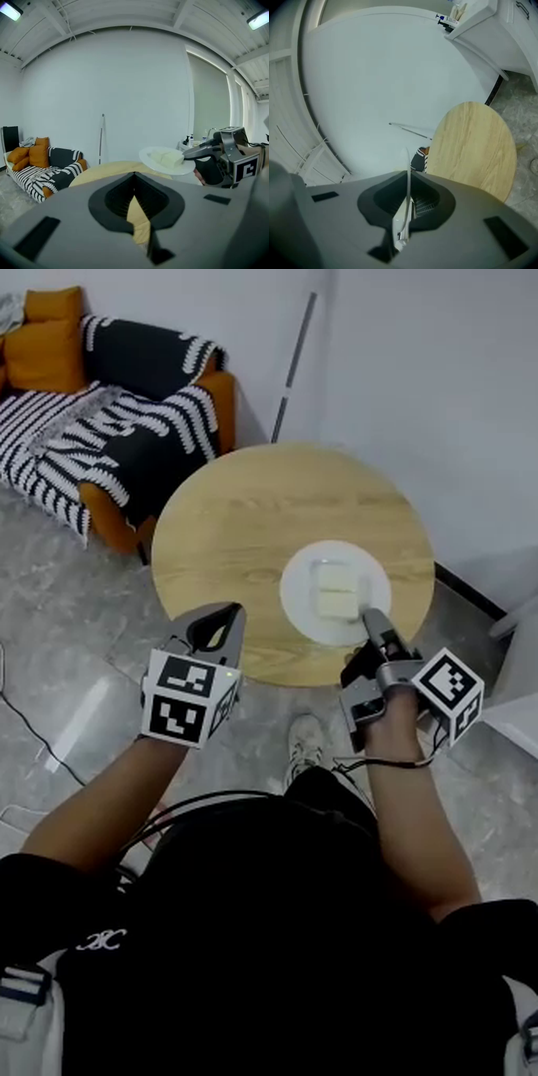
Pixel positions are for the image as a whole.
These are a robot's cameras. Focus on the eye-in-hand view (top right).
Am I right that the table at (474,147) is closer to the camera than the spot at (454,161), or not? yes
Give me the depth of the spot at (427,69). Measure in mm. Roughly 552 mm.
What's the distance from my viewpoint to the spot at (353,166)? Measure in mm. It's roughly 2251 mm from the lens.
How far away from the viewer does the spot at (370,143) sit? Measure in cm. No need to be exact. Close to 132 cm.
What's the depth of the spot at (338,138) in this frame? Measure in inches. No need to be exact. 54 in from the camera.
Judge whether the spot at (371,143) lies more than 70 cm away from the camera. yes
